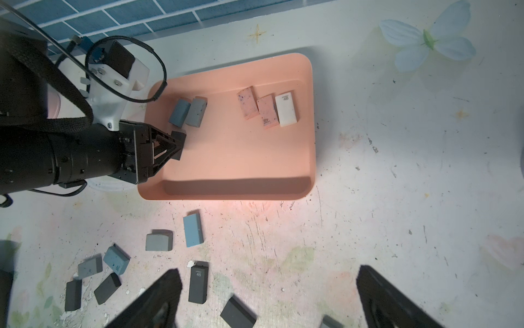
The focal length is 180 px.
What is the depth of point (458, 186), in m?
0.22
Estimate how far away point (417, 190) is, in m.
0.23
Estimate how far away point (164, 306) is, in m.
0.08
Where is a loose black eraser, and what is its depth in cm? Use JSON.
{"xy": [197, 284], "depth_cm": 27.2}
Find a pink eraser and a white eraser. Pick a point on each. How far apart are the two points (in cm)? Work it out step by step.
Pink eraser: pixel (267, 111), depth ≈ 29.0 cm
White eraser: pixel (286, 109), depth ≈ 28.1 cm
Difference in the image plane ≈ 2.9 cm
Depth difference = 29.0 - 28.1 = 0.9 cm
Straight-line distance = √(difference in the image plane² + depth difference²) = √(2.9² + 0.9²) = 3.0 cm
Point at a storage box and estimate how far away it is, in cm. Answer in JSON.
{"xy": [311, 137], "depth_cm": 26.0}
